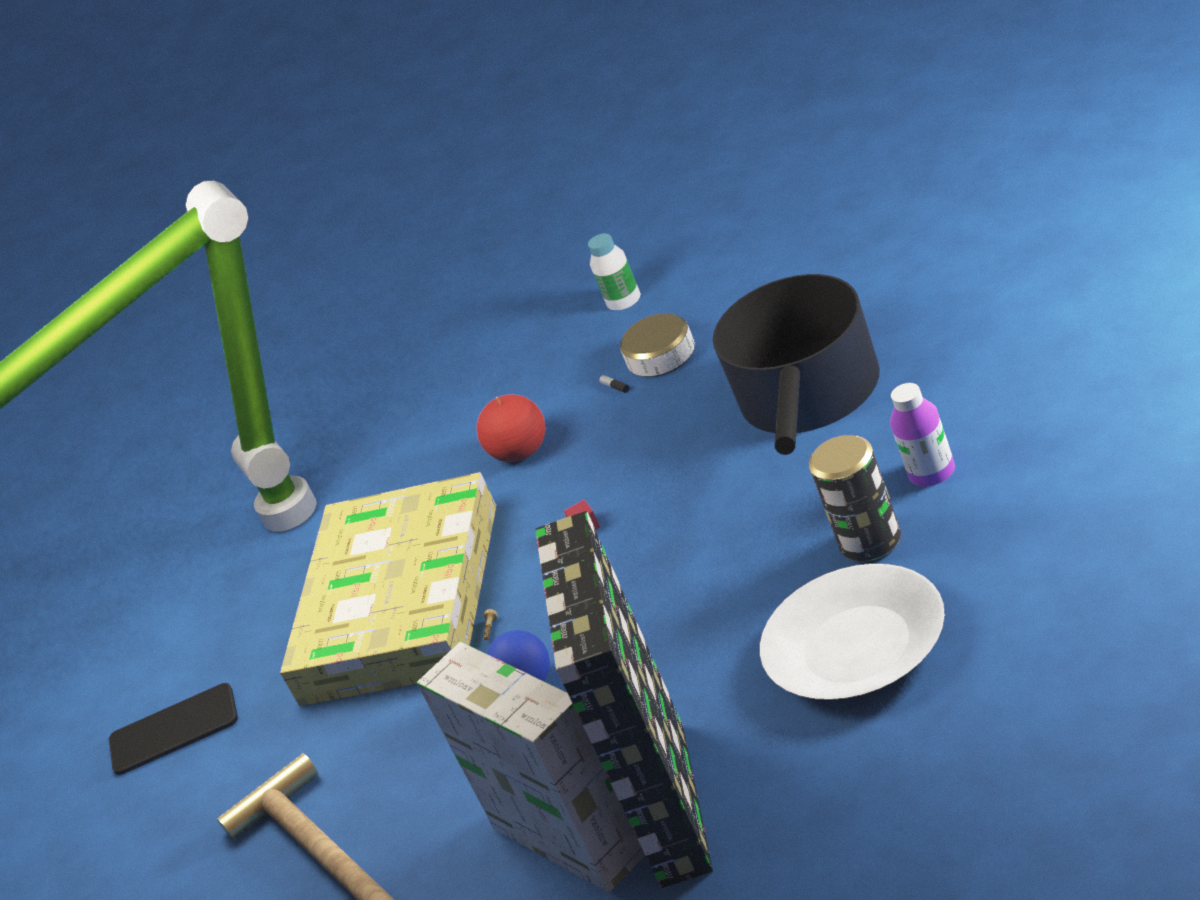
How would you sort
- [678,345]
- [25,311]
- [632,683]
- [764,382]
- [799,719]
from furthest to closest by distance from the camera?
[25,311] > [678,345] > [764,382] > [799,719] > [632,683]

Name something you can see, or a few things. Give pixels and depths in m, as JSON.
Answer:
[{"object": "pot", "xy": [790, 336], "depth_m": 2.871}, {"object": "bottle", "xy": [612, 273], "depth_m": 3.038}]

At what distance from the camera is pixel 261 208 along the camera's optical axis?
359.6cm

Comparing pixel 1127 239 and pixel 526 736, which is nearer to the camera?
pixel 526 736

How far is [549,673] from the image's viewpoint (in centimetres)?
258.4

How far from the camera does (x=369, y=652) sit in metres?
2.625

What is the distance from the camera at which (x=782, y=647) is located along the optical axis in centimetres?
247.3

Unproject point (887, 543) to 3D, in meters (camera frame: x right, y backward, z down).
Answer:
(0.294, -2.538, 0.096)

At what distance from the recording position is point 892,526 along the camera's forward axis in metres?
2.538

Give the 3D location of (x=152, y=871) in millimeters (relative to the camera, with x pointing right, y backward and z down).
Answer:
(-460, -2553, 433)

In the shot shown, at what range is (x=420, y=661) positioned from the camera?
262.1 centimetres

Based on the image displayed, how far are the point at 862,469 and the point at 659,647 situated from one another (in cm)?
28.3

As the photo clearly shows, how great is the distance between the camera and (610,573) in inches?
90.61

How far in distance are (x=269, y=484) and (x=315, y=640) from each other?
0.966 ft

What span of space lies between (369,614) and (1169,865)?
0.939 m

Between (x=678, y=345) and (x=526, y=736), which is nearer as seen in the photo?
(x=526, y=736)

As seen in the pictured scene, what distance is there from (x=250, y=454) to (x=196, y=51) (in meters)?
1.408

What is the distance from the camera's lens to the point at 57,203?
383.5cm
